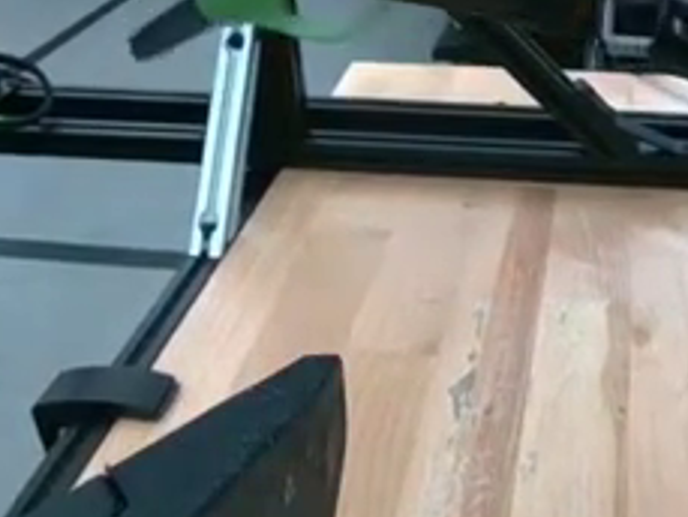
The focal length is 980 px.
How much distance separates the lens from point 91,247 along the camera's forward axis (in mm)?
2303

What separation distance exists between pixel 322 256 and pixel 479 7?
0.954 feet

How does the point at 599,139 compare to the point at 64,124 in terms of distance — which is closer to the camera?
the point at 599,139

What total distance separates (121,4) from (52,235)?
144.2 centimetres

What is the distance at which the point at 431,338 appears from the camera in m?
0.491

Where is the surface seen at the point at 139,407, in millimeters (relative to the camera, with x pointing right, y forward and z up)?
(-89, 462, -67)

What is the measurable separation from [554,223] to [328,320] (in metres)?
0.152

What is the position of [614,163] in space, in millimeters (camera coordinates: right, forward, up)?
(171, 595, 60)

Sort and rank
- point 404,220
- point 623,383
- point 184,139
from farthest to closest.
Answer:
point 184,139, point 404,220, point 623,383

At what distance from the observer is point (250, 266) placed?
22.19 inches

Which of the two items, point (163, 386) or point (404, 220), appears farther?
point (404, 220)

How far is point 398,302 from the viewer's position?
1.710 ft

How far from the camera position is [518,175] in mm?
616

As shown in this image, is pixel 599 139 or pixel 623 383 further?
pixel 599 139

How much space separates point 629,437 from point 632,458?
0.013 meters

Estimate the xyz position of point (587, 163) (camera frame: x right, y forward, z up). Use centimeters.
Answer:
(15.5, 60.1, 6.0)

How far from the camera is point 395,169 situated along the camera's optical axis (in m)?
0.637

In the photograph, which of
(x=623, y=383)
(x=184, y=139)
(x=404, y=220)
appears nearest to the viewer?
(x=623, y=383)

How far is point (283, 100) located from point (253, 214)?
78 millimetres

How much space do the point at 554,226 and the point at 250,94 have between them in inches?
7.87

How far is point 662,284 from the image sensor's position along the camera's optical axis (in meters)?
0.509

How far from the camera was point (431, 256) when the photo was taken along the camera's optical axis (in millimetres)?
555

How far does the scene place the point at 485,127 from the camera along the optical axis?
0.646m
